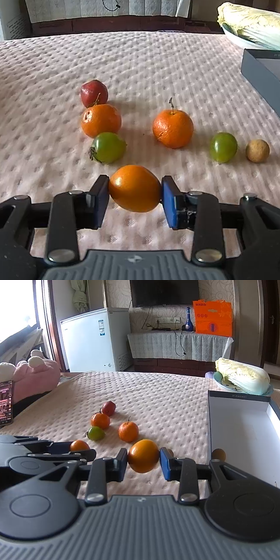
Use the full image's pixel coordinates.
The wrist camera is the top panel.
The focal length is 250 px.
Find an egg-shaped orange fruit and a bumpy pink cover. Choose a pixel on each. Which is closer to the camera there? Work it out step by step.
Egg-shaped orange fruit: pixel (134, 192), depth: about 13.8 cm
Bumpy pink cover: pixel (19, 121), depth: about 27.4 cm
Comparison: 13.8 < 27.4
Answer: egg-shaped orange fruit
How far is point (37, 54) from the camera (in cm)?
43.7
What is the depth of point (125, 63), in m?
0.397
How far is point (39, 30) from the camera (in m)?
1.734
